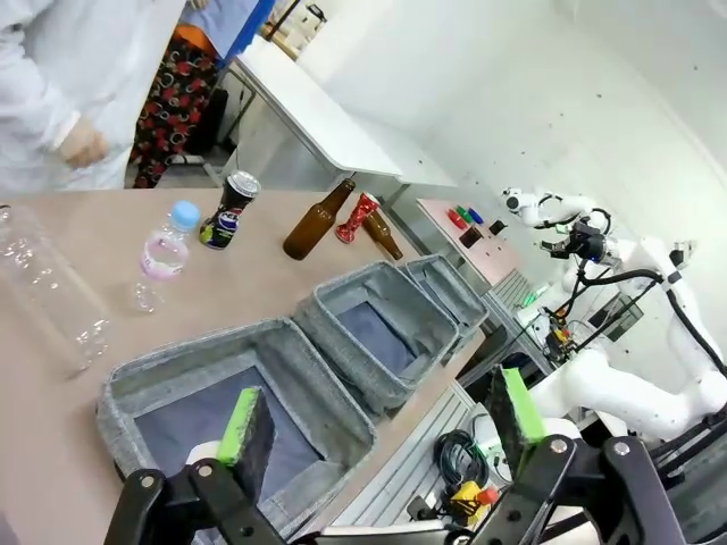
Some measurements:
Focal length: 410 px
Q1. Need depth of the point at column 145, row 349 from the camera.
A1. 0.455 metres

Q2. Give me the depth of the point at column 654, row 505.
A2. 0.065 metres

Q3. Say which is more distant from the camera: the point at column 88, row 193 or the point at column 95, row 285.
A3. The point at column 88, row 193

Q4. depth of the point at column 469, row 137
A4. 3.461 metres

Q5. Judging from the image, how far is the point at column 145, row 349 from the point at column 11, row 270?
A5. 0.205 metres

